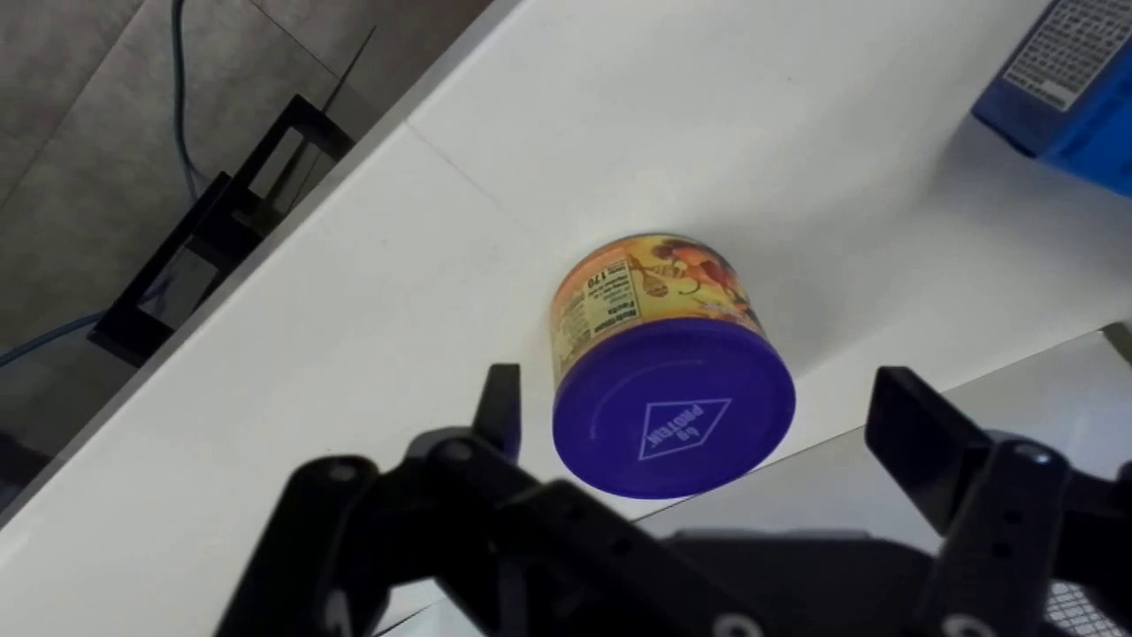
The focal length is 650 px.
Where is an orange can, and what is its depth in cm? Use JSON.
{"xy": [672, 363], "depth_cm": 21.8}
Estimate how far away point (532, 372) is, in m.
0.298
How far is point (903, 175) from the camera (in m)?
0.247
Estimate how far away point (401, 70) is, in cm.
100.1
